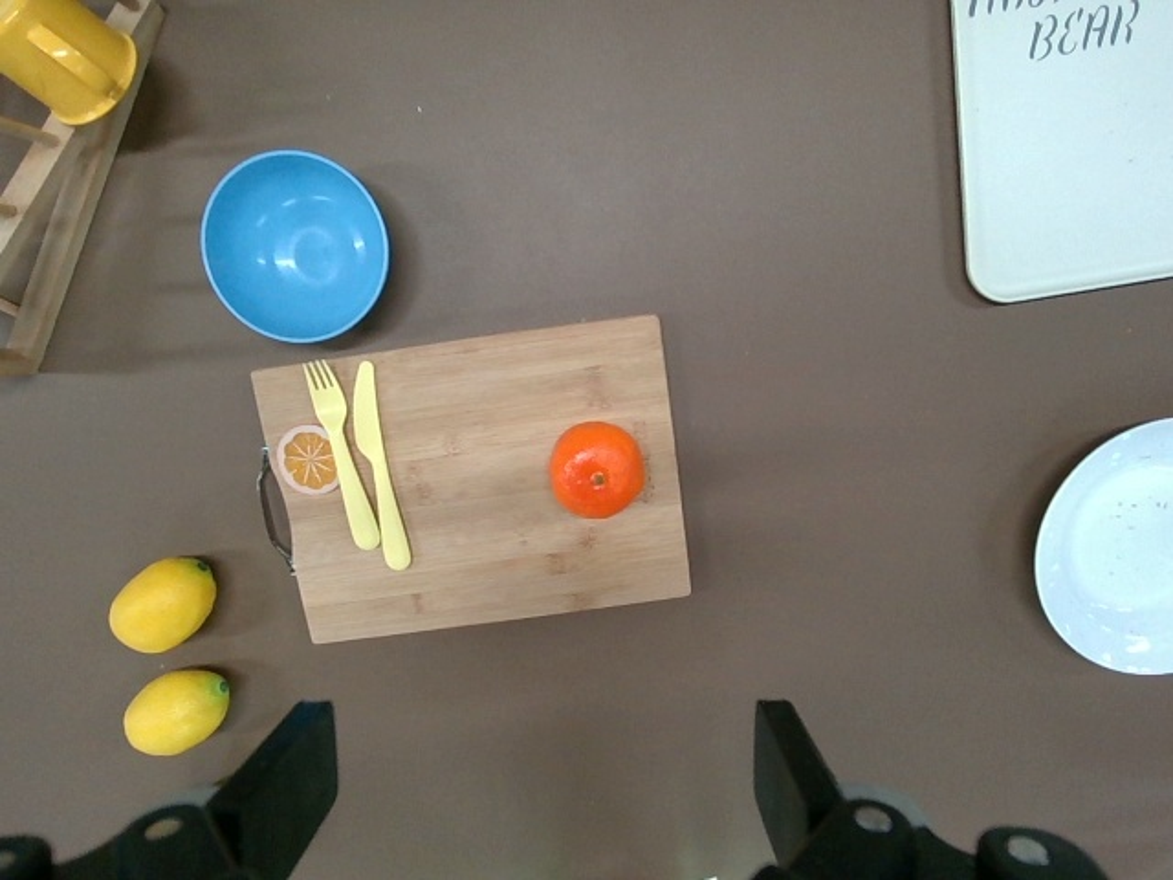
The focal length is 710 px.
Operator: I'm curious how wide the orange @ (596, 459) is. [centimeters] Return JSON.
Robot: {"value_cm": 7.1}
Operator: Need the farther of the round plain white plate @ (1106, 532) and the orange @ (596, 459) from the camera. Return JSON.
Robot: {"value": "round plain white plate"}
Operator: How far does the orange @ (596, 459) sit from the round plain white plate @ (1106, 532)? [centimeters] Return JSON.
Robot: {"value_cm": 44.9}
